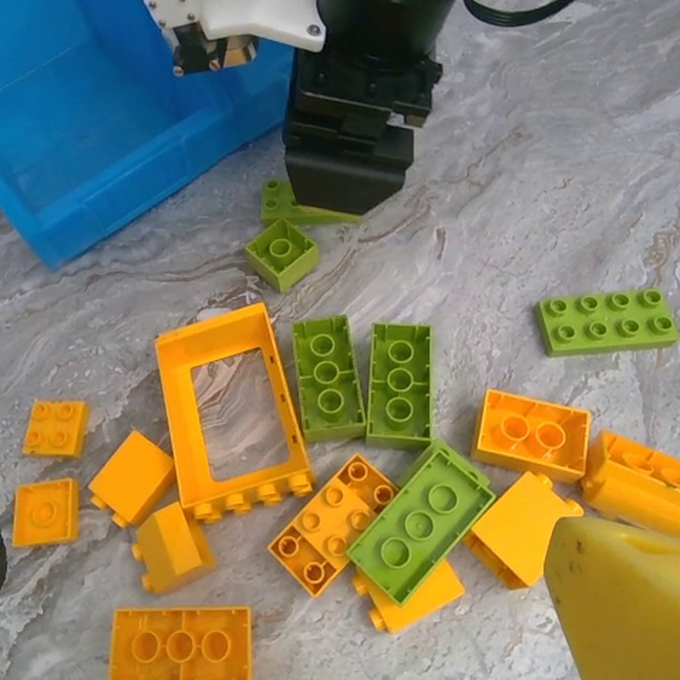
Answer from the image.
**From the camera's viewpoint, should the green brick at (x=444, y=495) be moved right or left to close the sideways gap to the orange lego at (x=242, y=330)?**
left

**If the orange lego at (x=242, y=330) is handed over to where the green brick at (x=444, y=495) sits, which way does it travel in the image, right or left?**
right

